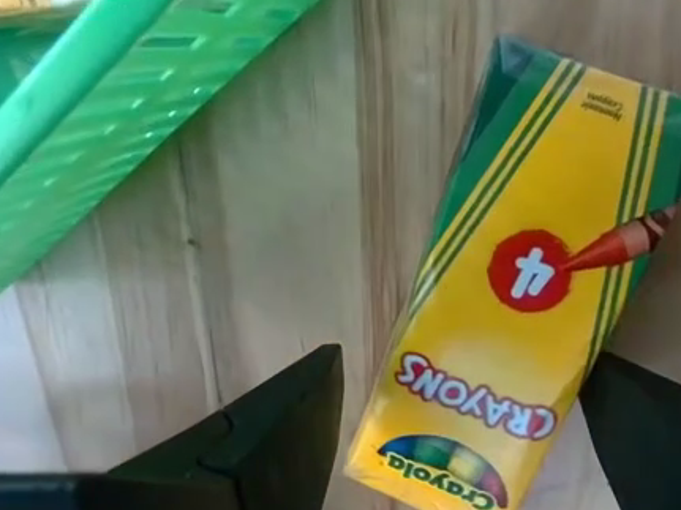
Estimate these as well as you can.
If someone blew on the yellow crayon pack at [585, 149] from the side facing the middle of the photo, which way would it drift in the image, right or left?
right

Would it be wrong to say the yellow crayon pack is in the right half of the picture?
no

To slide the green basket at [26, 146] to the nearest side edge of the photo, which way should it move, right or left?
left

